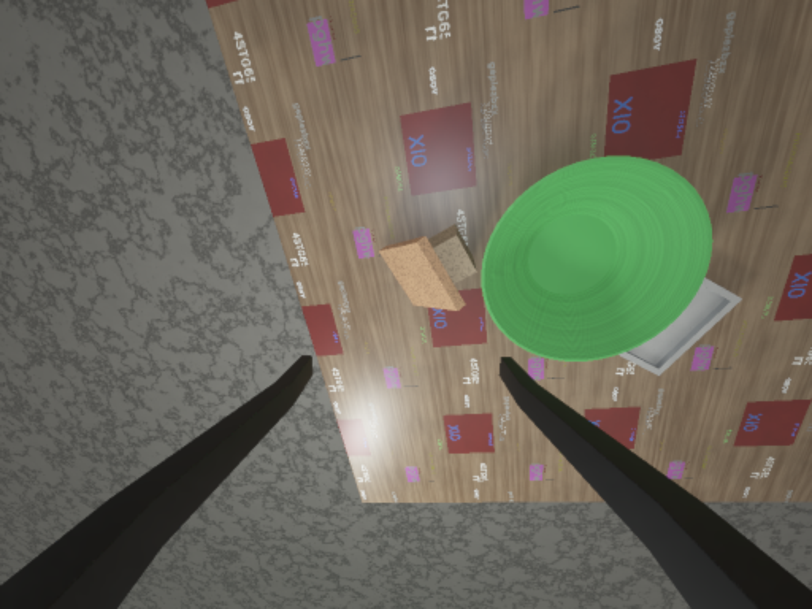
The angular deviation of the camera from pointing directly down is 26 deg.
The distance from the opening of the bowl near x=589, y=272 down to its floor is 5.7 centimeters.
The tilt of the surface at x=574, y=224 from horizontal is 1 deg.
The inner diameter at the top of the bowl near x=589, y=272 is 21.2 centimeters.
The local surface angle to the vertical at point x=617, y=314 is 46 deg.
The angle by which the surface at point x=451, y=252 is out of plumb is 90 deg.
